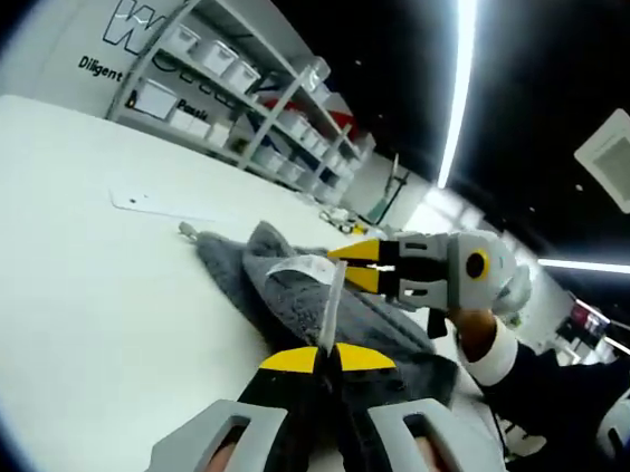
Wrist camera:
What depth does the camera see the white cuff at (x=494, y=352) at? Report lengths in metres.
0.242 m
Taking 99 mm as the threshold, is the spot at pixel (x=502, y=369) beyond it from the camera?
Yes
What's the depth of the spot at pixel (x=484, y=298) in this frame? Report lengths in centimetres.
18.2 cm
